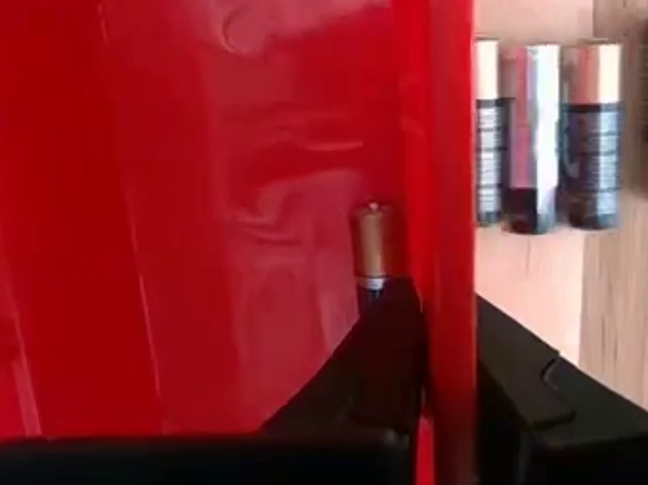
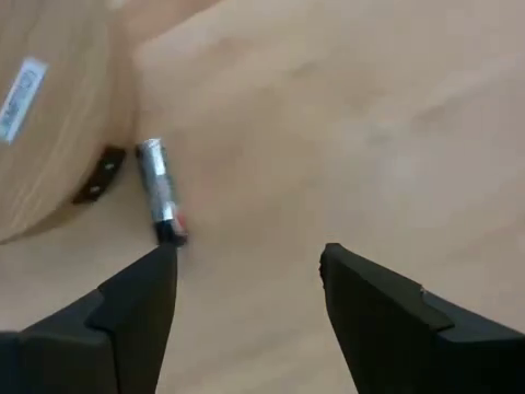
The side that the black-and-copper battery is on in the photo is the left.
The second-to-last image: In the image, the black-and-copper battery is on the right.
